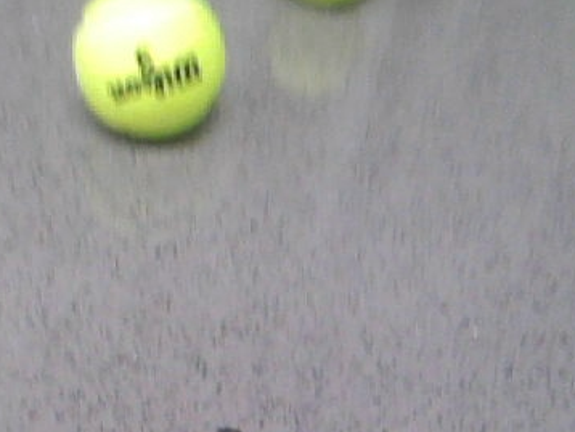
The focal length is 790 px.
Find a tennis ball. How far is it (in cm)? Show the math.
Pixel: (150, 47)
Edges: (74, 57), (225, 57)
Size in the image = 225 - 74 = 151 px
Physical size ~ 6.6 cm
Distance from the camera = focal length * physical size / size in the image = 790 * 6.6 / 151 = 34.5 cm
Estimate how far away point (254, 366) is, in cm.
27.9
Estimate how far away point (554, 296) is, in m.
0.312
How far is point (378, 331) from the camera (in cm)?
29.5
